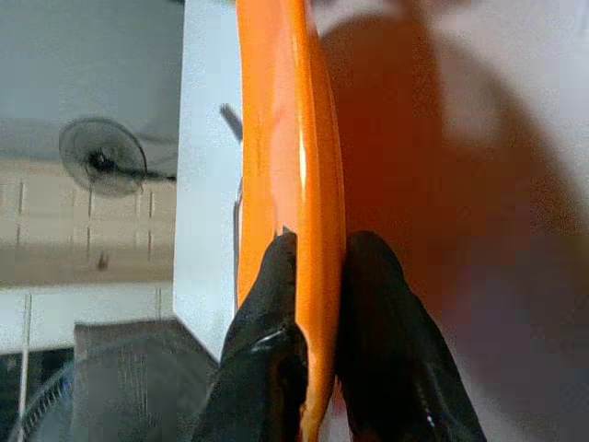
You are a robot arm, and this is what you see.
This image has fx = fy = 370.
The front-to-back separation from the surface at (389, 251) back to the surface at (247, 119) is 2.4 inches.
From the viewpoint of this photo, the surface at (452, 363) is 2.5 inches away.
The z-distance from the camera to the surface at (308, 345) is 2.4 inches.
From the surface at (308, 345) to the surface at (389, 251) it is 1.2 inches.
